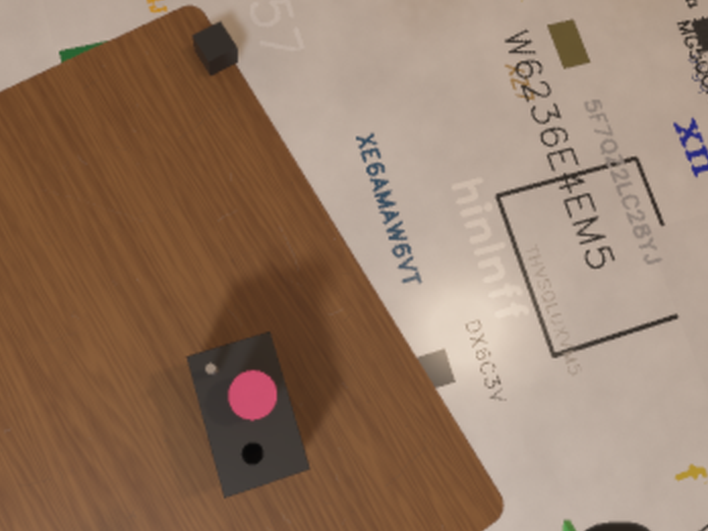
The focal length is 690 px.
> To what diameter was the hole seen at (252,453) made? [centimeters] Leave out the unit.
1.1
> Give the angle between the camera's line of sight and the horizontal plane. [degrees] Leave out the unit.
77
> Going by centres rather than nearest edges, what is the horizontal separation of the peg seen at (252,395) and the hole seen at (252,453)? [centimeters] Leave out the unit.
2.8
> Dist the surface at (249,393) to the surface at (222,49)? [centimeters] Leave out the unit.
22.3
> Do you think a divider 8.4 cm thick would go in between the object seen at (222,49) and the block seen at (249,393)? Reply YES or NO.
YES.
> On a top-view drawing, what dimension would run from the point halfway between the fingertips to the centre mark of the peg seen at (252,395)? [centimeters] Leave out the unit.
2.8
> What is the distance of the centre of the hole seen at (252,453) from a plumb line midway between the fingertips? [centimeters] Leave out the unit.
1.3
